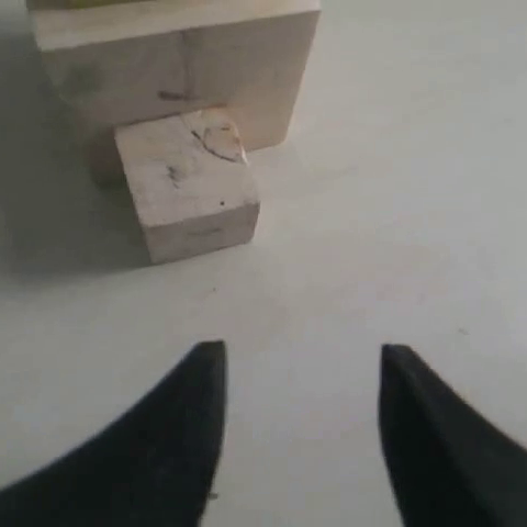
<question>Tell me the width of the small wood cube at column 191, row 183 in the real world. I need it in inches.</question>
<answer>1.5 in.</answer>
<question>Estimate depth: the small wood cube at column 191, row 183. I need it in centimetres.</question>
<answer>17.7 cm.</answer>
